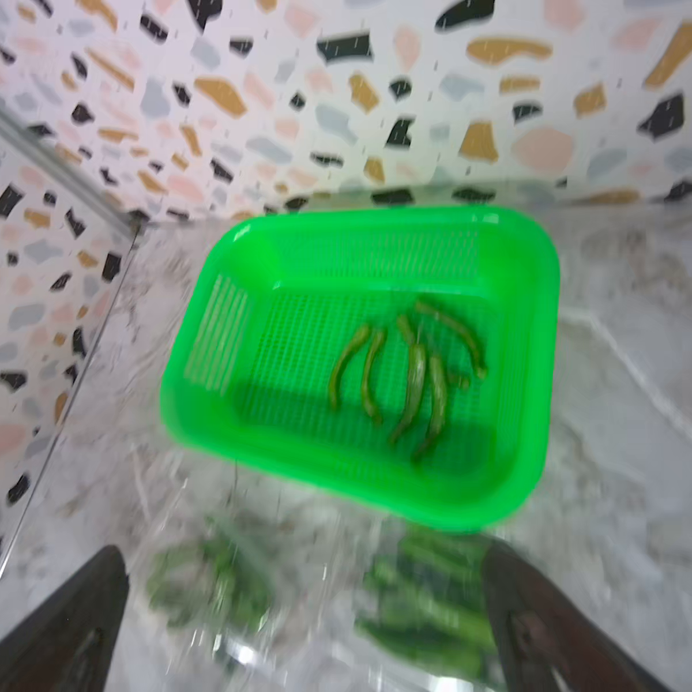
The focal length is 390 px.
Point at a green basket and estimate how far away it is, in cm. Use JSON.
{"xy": [299, 277], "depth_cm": 53.0}
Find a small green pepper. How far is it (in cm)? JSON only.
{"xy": [361, 337], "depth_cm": 45.8}
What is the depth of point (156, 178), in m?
0.627
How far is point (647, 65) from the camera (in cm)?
31.6
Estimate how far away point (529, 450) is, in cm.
28.7
